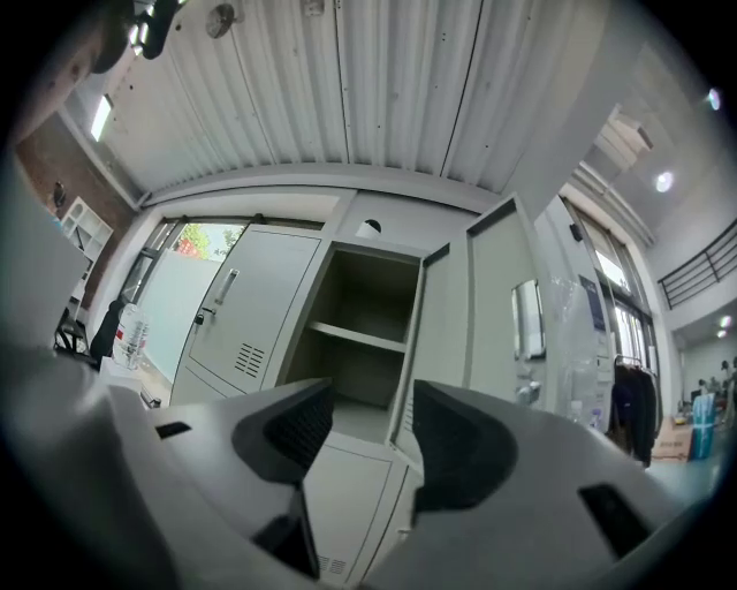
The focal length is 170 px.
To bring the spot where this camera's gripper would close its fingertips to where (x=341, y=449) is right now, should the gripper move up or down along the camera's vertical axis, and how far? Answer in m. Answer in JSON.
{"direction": "down", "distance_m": 0.235}

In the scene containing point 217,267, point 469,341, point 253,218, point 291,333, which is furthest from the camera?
point 253,218

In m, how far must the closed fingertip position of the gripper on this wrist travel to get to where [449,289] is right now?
0.254

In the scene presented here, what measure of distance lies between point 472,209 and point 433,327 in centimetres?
122.0

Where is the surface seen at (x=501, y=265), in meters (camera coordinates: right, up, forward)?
(0.194, 0.044, 0.222)

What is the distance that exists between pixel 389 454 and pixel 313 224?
1.662m

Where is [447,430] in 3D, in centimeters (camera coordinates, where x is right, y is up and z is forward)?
(3.3, -5.9, 6.1)

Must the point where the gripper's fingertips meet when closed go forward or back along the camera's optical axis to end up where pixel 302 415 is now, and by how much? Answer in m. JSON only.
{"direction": "back", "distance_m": 0.045}

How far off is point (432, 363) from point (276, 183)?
1736 mm

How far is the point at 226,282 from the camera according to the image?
411 millimetres

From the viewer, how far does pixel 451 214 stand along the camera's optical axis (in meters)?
1.134

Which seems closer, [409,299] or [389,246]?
[389,246]

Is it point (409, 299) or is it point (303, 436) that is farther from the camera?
point (409, 299)

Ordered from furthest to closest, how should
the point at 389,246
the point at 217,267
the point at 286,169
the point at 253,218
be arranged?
the point at 253,218, the point at 217,267, the point at 286,169, the point at 389,246

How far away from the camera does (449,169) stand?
1069 mm

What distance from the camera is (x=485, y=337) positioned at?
0.212 m

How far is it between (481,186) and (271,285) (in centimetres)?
153.5

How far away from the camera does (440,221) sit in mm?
1106

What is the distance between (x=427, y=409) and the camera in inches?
3.03

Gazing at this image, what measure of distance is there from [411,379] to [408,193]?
1.243m

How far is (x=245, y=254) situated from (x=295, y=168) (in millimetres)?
1239

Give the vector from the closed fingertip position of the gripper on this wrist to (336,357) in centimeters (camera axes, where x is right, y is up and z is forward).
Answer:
(-12.0, -17.8, 51.1)

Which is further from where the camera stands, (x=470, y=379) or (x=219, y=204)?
(x=219, y=204)

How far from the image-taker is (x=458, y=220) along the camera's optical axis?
1111 millimetres

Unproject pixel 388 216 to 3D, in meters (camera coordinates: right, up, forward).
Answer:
(0.120, 0.543, 1.127)

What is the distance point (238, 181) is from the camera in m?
1.263

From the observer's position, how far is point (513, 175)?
89.4 centimetres
